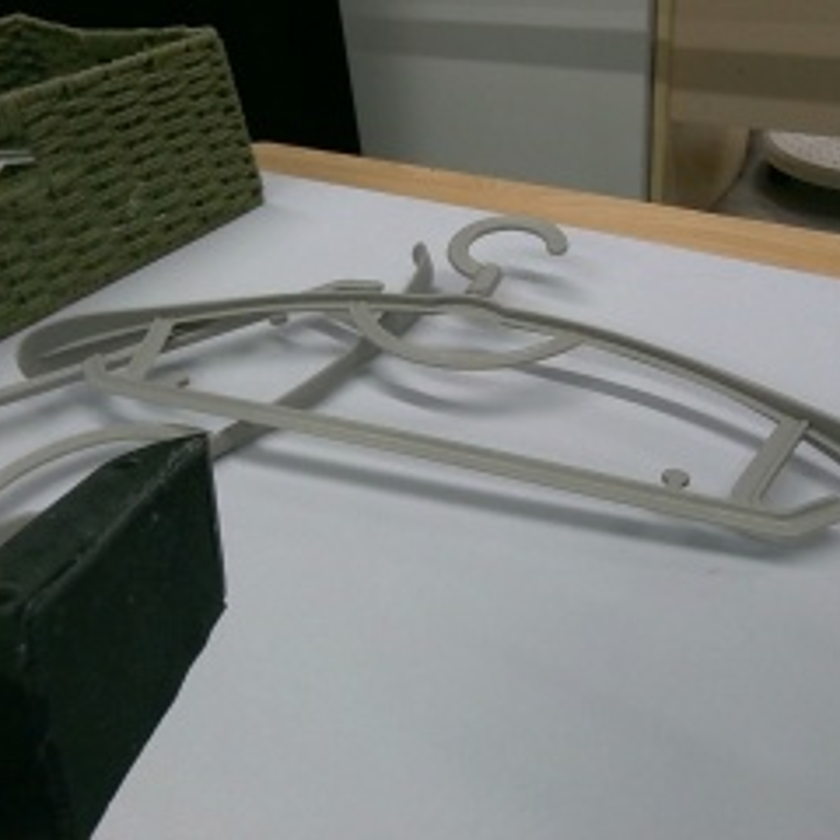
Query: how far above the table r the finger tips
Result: 13.6 cm
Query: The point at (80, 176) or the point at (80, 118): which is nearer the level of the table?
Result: the point at (80, 176)
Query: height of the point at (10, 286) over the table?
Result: 2.7 cm
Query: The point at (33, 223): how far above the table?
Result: 5.3 cm
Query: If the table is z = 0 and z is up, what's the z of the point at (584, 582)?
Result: 0.0 cm
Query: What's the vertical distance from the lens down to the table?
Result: 21.2 cm
